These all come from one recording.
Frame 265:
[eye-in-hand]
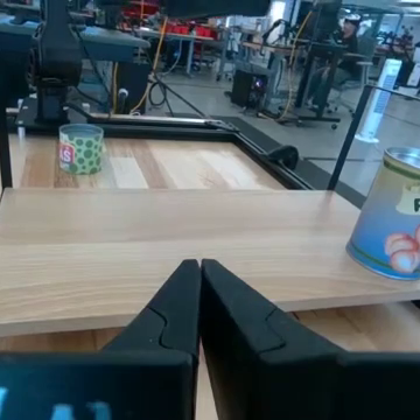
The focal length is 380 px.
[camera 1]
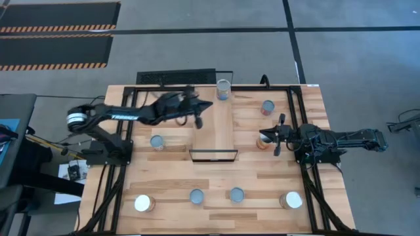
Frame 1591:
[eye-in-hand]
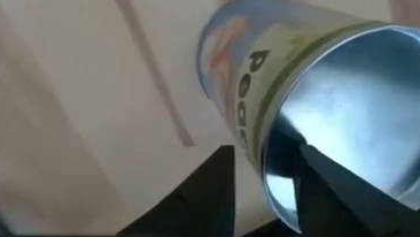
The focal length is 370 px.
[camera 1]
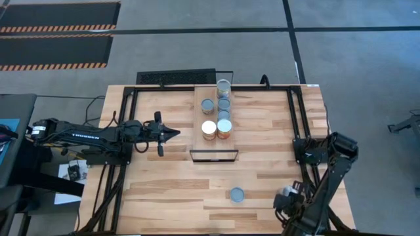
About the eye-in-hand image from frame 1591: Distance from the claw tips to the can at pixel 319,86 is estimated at 27mm.
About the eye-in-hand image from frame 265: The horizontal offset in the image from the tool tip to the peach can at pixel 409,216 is 191mm to the right.
